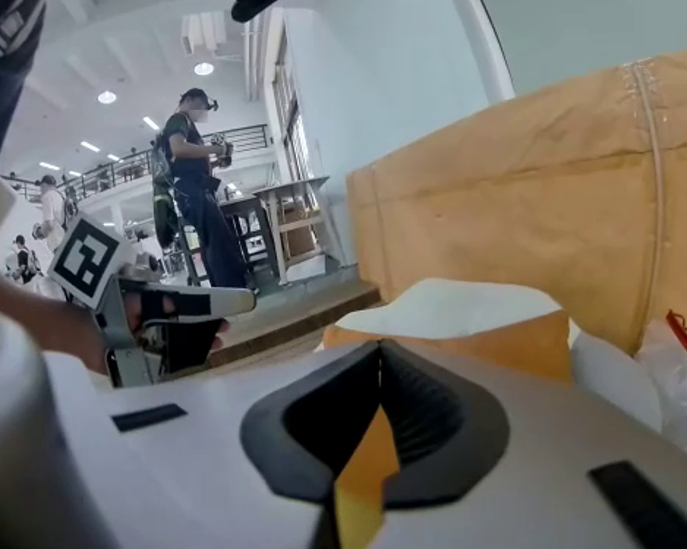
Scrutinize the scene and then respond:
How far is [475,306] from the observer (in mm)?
459

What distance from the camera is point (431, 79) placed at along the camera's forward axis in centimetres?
62.3

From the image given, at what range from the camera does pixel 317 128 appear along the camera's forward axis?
1.990m

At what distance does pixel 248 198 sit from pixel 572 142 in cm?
209.2

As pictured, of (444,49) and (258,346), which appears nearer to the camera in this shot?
(444,49)

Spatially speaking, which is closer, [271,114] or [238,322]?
[238,322]

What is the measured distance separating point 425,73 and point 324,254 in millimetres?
2045

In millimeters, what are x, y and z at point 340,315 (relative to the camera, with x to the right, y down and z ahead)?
(-20, 260, 1418)

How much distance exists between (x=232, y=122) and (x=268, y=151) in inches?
57.24

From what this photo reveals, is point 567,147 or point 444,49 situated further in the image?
point 444,49

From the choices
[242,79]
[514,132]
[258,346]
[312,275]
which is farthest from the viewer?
[242,79]

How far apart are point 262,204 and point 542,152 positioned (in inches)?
80.13

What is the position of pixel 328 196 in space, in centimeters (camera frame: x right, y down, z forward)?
(-17.2, -82.8, 227.7)

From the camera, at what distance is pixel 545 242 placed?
47.0 centimetres

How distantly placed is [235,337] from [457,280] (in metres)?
1.262

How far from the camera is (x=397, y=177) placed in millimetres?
996

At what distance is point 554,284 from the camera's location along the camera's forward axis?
1.582ft

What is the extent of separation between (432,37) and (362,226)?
1157mm

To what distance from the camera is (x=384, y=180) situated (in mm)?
1103

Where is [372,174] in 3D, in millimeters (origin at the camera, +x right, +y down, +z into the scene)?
(164, -583, 1193)

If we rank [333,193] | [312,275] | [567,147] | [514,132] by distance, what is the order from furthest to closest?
[333,193] > [312,275] > [514,132] > [567,147]

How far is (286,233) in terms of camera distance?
2.732 m

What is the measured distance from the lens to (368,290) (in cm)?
148.0
